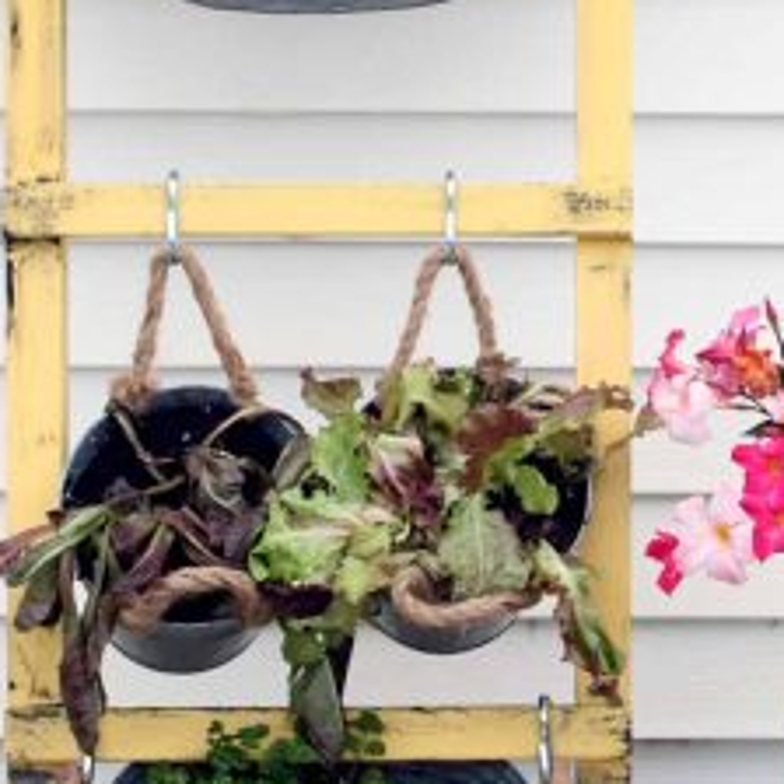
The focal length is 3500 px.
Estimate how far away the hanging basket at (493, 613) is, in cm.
277.0
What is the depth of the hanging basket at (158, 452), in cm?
290.6
